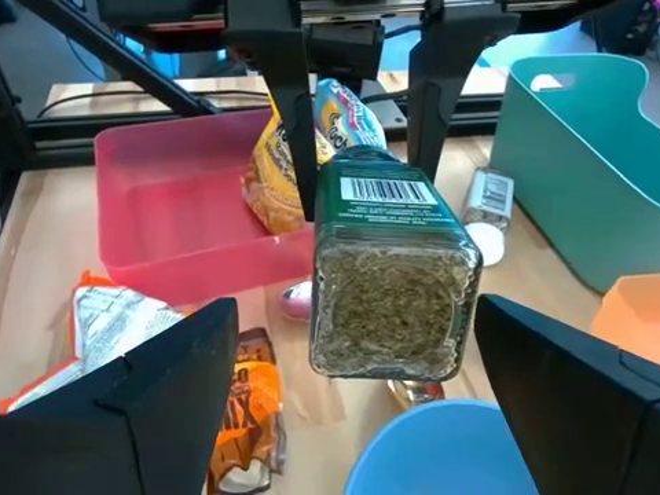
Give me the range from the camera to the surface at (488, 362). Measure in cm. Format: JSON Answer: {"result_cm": 10.9}
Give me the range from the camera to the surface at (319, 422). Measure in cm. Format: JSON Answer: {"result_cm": 32.2}
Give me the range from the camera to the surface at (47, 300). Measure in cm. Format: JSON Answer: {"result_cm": 36.9}
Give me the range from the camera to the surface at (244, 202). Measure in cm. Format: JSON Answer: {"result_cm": 47.0}
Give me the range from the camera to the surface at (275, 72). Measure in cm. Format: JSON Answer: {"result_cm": 16.5}
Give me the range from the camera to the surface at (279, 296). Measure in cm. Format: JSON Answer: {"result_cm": 39.2}
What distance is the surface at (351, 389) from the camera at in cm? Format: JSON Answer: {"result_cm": 34.1}
